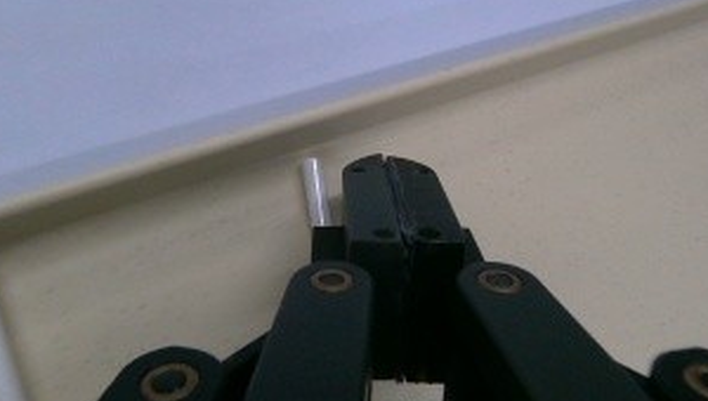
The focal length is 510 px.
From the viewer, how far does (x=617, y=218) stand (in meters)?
0.137

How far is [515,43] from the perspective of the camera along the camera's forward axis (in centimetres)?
14.3

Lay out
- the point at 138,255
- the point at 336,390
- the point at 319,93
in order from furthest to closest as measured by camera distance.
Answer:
1. the point at 319,93
2. the point at 138,255
3. the point at 336,390

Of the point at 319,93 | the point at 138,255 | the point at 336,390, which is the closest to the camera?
the point at 336,390

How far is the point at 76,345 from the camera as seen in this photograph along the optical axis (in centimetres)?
8.7

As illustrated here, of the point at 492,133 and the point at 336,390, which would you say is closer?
the point at 336,390

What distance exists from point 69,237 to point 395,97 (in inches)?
2.78

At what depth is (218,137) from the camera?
0.096 meters

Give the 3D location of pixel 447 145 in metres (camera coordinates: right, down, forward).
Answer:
(0.022, -0.013, 0.124)

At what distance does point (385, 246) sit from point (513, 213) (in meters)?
0.059

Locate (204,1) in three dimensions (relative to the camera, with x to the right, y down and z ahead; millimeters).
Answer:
(-35, -46, 117)

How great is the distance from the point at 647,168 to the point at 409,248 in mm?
100

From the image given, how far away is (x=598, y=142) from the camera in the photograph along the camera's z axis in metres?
0.141

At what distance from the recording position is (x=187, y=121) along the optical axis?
0.108 meters

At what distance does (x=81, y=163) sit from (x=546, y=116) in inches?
4.41

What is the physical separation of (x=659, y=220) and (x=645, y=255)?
1.2 centimetres

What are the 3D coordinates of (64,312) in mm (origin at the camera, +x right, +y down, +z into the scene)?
(-51, 20, 87)

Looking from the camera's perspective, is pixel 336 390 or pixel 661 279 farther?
pixel 661 279

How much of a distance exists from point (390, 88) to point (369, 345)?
6.6cm

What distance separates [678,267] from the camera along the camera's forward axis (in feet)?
0.458

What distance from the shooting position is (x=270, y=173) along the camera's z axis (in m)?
0.106

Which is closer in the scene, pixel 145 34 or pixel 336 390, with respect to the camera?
pixel 336 390

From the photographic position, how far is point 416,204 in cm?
8.7
